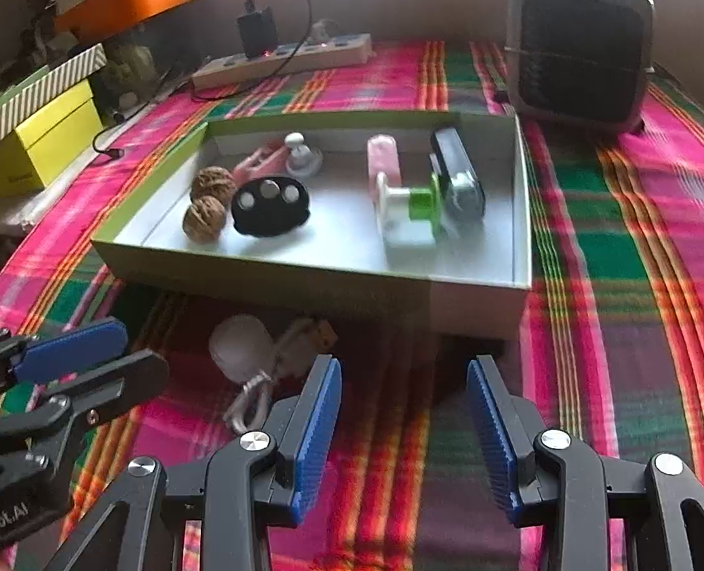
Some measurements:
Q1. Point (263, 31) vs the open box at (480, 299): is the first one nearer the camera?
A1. nope

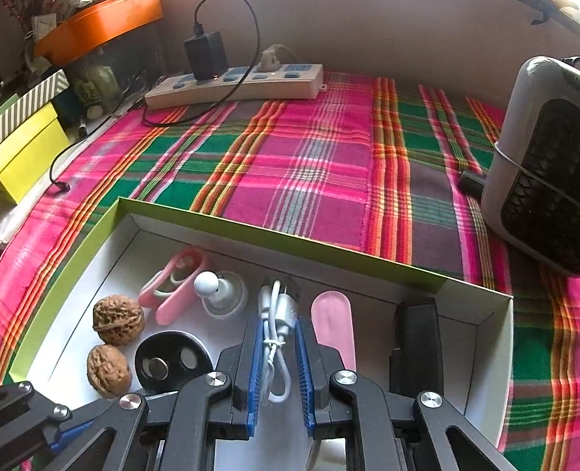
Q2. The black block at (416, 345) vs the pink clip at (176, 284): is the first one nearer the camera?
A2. yep

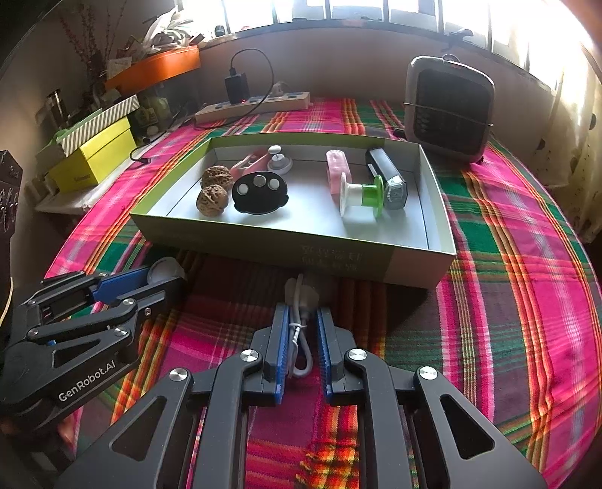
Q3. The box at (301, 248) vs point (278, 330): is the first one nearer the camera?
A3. nope

